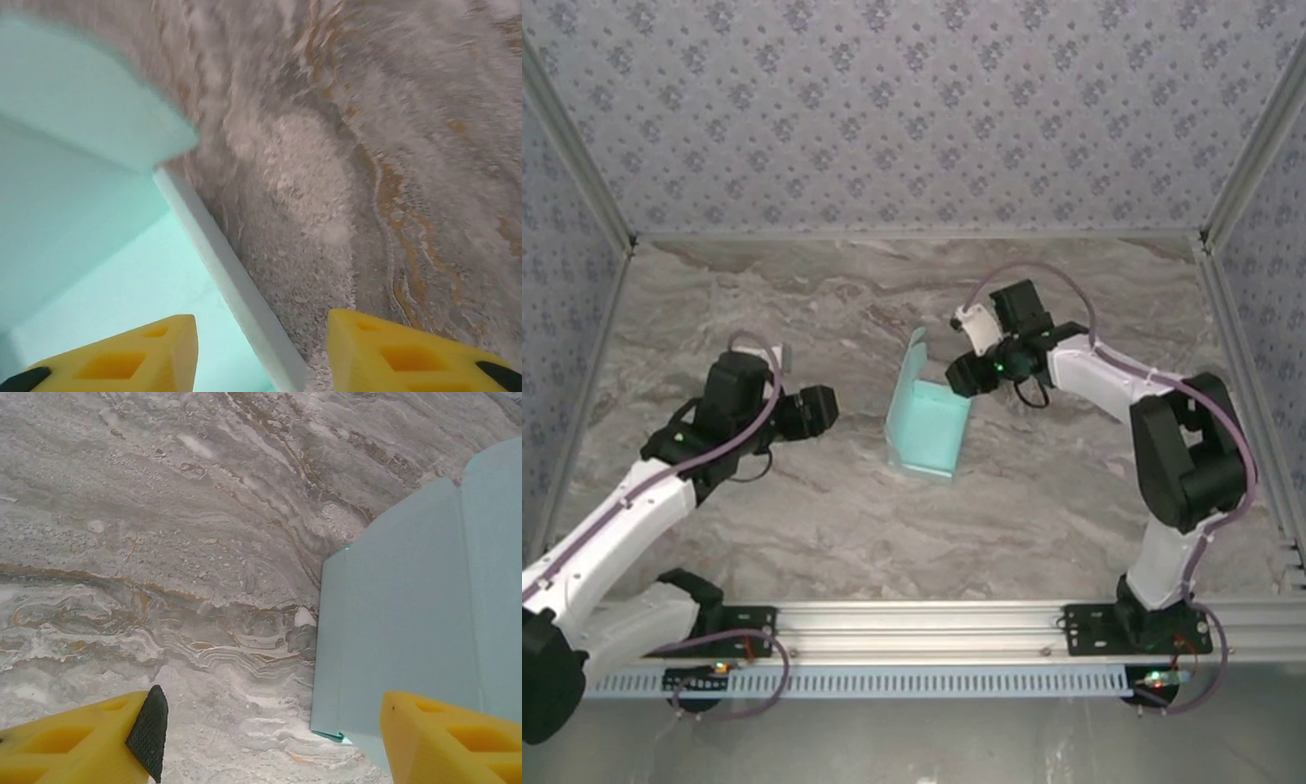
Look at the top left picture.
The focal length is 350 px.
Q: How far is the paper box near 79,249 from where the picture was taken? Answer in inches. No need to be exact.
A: ~6 inches
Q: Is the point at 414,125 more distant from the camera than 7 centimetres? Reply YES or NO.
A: YES
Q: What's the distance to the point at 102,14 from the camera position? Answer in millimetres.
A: ~216 millimetres
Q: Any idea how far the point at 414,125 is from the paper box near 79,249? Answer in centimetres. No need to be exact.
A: ~17 centimetres
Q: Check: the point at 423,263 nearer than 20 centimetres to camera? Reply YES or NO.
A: YES
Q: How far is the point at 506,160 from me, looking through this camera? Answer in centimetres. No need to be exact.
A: ~15 centimetres
